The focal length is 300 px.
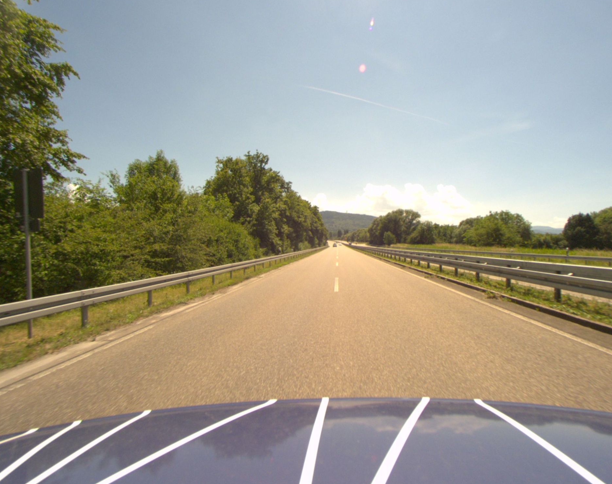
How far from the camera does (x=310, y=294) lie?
32.5ft

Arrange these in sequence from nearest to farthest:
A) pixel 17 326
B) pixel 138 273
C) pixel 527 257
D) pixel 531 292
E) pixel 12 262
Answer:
pixel 17 326
pixel 12 262
pixel 531 292
pixel 138 273
pixel 527 257

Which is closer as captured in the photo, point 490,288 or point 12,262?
point 12,262

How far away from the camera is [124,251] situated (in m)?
11.0

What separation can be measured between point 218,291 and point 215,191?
81.4 ft

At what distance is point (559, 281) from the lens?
6025mm

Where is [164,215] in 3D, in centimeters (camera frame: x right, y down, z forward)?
(-687, -128, 1507)

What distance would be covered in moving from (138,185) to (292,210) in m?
35.7

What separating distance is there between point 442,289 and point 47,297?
11.3m

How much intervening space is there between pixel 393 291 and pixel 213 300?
5840 millimetres

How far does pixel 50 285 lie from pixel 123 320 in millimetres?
1807

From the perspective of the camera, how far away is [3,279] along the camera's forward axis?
7406 millimetres

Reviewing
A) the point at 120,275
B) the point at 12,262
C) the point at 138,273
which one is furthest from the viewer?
the point at 138,273

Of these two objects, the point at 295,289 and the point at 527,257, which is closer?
the point at 295,289

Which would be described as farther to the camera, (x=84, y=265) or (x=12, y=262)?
(x=84, y=265)

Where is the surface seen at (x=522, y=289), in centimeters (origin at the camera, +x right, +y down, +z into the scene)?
(660, 145, 855)

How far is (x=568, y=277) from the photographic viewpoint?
6.06 m

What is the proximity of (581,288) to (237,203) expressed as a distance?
2909cm

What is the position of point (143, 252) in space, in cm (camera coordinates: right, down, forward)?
(-621, 44, 1194)

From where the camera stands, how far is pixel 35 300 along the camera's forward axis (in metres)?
8.09

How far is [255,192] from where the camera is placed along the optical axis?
3538cm

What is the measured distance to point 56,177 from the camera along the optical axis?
8776 mm

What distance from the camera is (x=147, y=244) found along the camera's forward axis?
12.7 m
